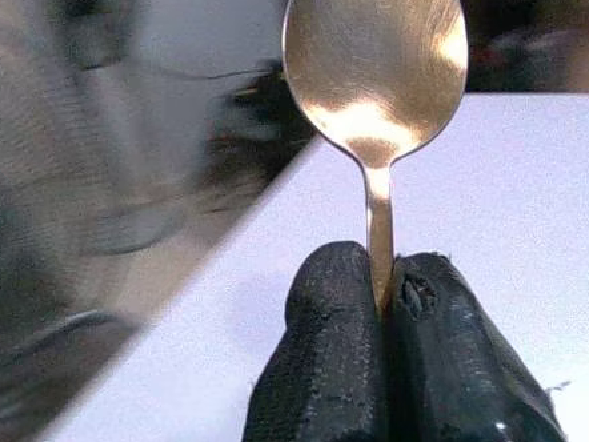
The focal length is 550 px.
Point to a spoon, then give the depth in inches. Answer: x=372, y=40, 4.6 inches
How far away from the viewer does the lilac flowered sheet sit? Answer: This image doesn't seem to have a lilac flowered sheet in it.
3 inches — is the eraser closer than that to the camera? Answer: No eraser in view, so I can't say.
